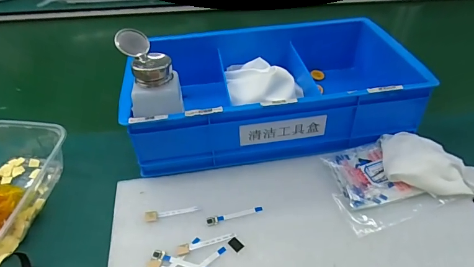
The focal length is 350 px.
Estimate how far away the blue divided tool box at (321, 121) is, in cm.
47.2
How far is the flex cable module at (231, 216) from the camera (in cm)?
36.8
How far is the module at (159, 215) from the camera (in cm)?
37.3
